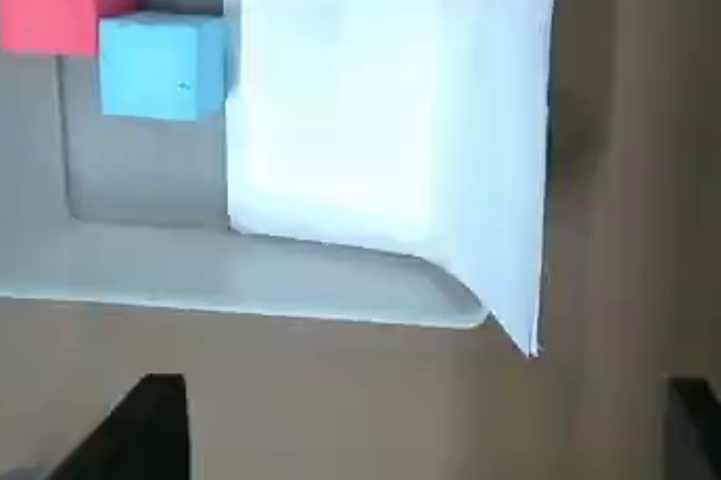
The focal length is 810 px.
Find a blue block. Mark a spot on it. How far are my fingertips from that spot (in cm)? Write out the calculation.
Where the fingertips would meet: pixel (431, 389), depth ≈ 15.6 cm
Blue block: pixel (161, 61), depth ≈ 49.4 cm
Forward = object depth - fingertip depth = 49.4 - 15.6 = 33.8 cm
Right of the fingertips ≈ -18.2 cm
Down from the fingertips ≈ -9.0 cm
Distance = sqrt(forward^2 + right^2 + down^2) = sqrt(33.8^2 + (-18.2)^2 + (-9.0)^2) = 39.4 cm
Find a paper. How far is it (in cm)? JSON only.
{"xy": [389, 109], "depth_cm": 56.1}
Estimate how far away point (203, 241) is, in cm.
57.3
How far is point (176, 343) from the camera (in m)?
0.61
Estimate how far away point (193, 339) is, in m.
0.61
